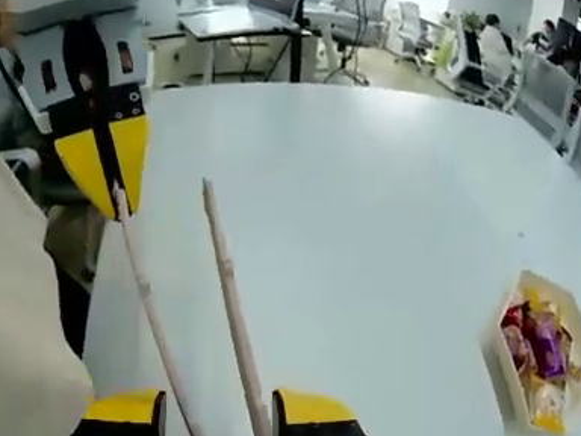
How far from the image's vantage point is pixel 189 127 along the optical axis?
0.496 m

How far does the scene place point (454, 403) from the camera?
0.233 meters

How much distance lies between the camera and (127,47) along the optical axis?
14.5cm

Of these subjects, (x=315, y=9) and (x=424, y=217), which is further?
(x=315, y=9)

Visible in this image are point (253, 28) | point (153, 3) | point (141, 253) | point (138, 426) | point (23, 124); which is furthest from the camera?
point (153, 3)

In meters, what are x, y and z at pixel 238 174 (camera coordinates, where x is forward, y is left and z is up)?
(0.416, 0.068, 0.057)

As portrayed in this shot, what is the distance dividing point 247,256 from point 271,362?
0.375 ft

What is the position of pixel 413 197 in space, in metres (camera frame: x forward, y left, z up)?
(0.431, -0.176, 0.031)

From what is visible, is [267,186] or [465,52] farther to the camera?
[465,52]

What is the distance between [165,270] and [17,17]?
0.259 meters

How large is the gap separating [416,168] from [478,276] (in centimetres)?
20.6

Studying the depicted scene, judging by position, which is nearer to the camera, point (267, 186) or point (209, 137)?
point (267, 186)

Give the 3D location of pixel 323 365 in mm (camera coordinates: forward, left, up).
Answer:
(250, -32, -123)

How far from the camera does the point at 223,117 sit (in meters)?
0.529

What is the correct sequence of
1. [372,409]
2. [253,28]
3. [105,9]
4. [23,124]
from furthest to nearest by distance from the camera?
[23,124], [253,28], [372,409], [105,9]

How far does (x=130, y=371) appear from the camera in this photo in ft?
0.710

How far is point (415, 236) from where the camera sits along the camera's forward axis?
14.80 inches

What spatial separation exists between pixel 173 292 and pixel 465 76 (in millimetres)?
2502

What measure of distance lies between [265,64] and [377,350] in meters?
2.960

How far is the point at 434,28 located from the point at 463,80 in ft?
7.203

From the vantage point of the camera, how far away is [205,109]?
1.796 feet

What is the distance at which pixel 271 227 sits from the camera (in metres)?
0.354

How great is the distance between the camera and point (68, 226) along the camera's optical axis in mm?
1069
